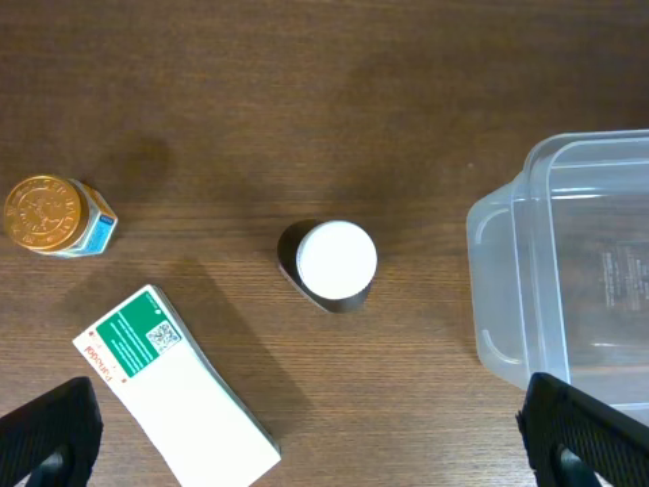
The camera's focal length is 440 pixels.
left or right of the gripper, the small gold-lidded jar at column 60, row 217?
left
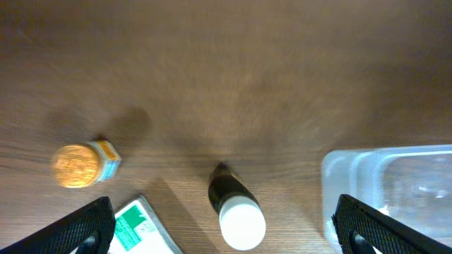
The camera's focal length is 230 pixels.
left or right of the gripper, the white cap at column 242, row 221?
right
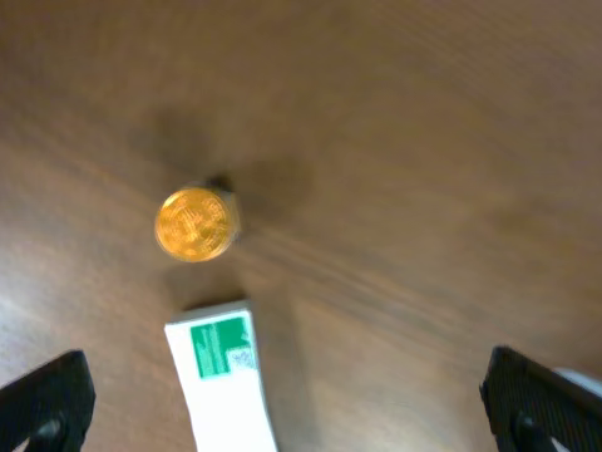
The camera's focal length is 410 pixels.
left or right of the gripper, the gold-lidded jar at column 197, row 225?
left
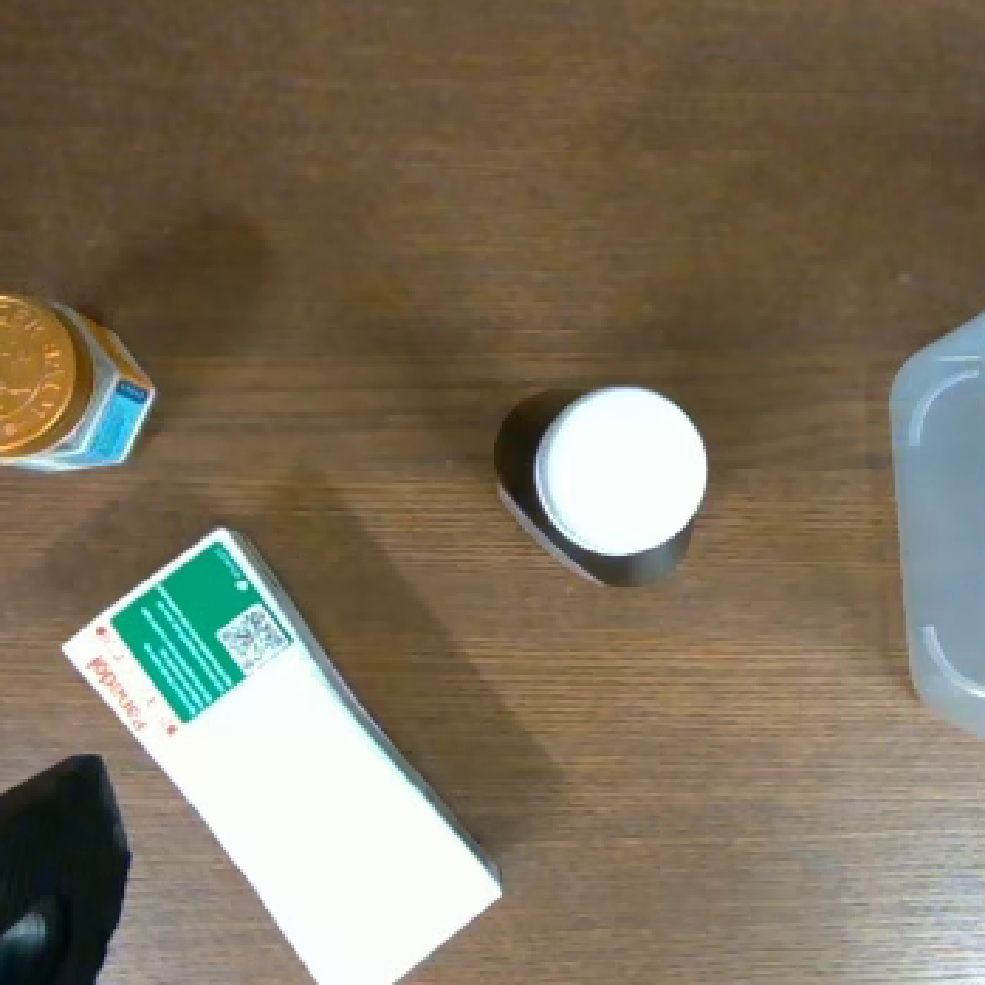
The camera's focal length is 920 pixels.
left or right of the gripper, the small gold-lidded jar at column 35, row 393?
left
